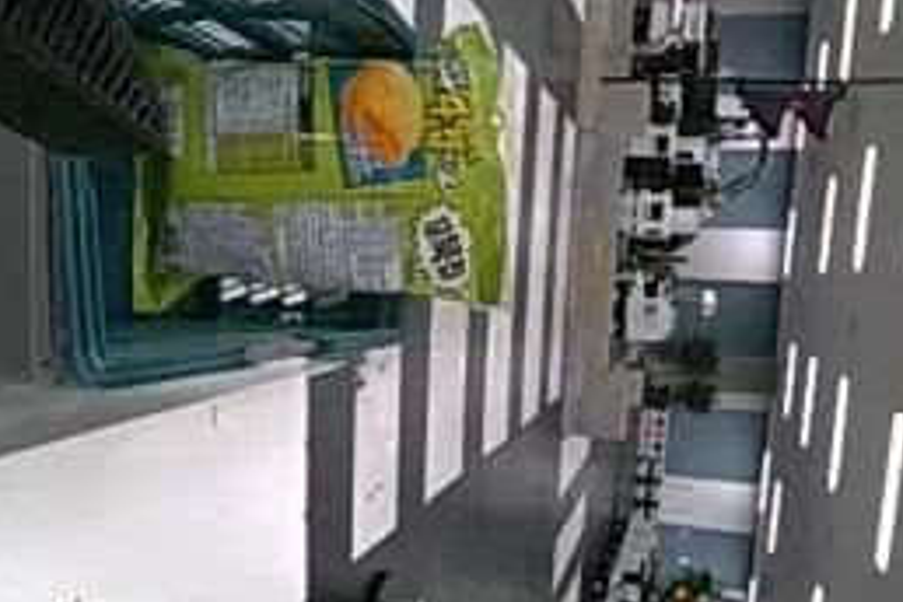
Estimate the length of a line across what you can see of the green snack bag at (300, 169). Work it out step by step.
True size ≈ 22.5 cm
Opposite edges: (136, 171), (500, 167)
Size in the image = √((500 - 136)² + (171 - 167)²) = 364 px
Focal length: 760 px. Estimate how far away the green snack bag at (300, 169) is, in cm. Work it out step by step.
Distance from the camera = focal length × true size / size in the image = 760 × 22.5 / 364 = 47.0 cm
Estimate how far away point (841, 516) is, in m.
7.668
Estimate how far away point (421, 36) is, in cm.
284.2
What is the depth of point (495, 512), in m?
4.686
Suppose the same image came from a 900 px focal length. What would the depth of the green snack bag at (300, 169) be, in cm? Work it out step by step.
Distance from the camera = focal length × true size / size in the image = 900 × 22.5 / 364 = 55.6 cm
